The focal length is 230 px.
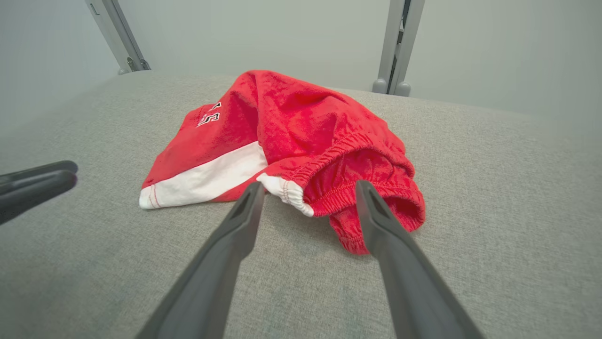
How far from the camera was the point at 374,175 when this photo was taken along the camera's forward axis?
0.561ft

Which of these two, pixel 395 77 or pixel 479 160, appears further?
pixel 395 77

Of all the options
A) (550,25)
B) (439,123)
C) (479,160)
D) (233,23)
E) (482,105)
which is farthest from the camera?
(233,23)

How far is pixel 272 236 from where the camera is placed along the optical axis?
19.4 cm

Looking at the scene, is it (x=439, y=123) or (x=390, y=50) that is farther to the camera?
(x=390, y=50)

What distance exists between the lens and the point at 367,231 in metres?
0.087

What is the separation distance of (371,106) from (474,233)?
0.214m

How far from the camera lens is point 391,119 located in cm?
30.8

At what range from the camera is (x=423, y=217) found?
0.175 meters

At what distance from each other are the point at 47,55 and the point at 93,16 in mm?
211

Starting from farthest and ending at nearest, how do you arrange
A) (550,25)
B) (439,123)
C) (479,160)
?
1. (550,25)
2. (439,123)
3. (479,160)

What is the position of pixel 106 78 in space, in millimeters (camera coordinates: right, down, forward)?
(-707, -327, 822)

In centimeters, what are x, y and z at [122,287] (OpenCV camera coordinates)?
(-14.0, 9.5, 17.8)

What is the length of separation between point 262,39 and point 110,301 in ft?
2.549

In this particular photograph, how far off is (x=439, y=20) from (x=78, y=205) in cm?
77.1

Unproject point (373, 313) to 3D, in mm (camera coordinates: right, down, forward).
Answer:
(50, 97, 153)

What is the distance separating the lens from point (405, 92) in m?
0.689

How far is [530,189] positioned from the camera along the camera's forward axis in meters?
0.213

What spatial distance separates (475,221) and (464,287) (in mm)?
61

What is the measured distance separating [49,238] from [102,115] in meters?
0.229

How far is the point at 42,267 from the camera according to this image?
19.6 cm

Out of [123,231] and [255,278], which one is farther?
[123,231]

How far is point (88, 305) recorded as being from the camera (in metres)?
0.173
